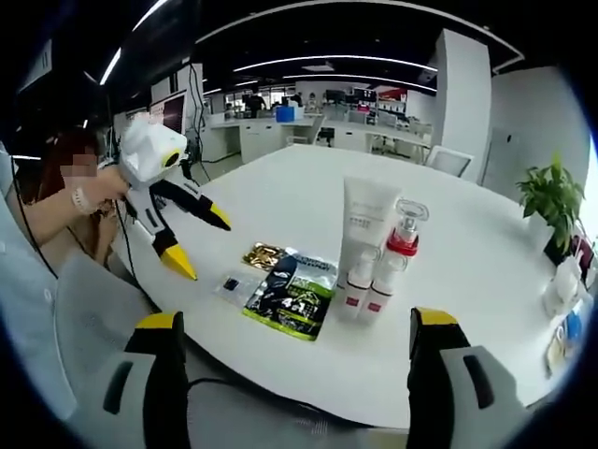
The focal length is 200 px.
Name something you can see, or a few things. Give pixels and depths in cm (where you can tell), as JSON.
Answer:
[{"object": "potted plant", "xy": [551, 200]}, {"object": "clear red-collared pump bottle", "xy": [404, 233]}, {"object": "tall white tube", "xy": [366, 233], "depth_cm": 20.5}]

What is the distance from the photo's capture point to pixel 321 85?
440.9cm

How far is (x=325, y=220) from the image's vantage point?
0.47 m

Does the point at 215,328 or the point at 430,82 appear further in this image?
the point at 430,82

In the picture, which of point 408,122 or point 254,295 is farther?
point 408,122

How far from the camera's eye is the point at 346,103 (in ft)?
13.30

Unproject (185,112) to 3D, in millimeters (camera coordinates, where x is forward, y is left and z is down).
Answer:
(494, 363, -366)

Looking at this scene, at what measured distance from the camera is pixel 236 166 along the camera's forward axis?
323.0 cm

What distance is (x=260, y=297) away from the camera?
0.937 ft

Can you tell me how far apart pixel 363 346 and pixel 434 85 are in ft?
19.48

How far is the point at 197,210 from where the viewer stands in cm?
25.1

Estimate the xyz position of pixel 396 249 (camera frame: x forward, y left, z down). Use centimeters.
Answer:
(19.2, -10.8, 2.7)

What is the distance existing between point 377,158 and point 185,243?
99.8 cm

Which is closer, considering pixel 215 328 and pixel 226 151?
pixel 215 328

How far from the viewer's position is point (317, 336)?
23.0cm

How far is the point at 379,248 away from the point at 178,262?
0.22 metres

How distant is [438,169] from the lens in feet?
3.16

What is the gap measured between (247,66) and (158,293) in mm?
5938
